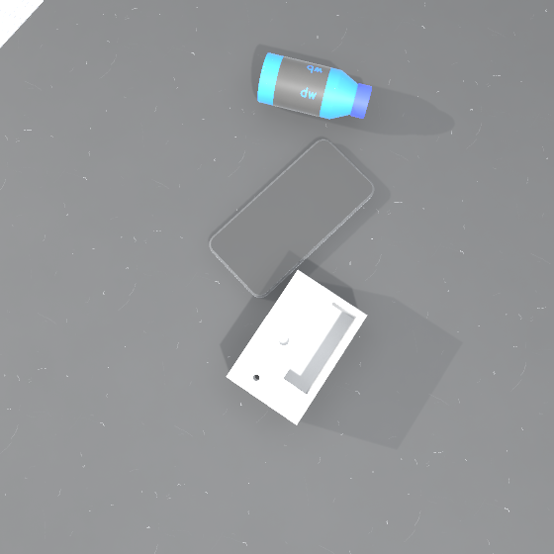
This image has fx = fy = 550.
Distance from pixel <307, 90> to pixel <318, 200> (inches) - 3.9 inches
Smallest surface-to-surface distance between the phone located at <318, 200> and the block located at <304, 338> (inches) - 0.2 inches
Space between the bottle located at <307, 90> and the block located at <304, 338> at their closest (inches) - 5.9 inches
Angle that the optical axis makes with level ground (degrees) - 81 deg
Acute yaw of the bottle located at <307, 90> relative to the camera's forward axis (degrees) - 74 deg
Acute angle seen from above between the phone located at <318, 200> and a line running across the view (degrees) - 44 deg
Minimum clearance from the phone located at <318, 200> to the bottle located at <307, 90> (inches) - 0.7 inches
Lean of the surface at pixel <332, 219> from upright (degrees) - 90 deg
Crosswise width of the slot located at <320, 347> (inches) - 0.9 inches
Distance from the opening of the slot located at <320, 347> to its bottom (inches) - 0.8 inches
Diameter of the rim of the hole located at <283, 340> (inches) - 0.4 inches
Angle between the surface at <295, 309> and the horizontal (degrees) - 0 deg
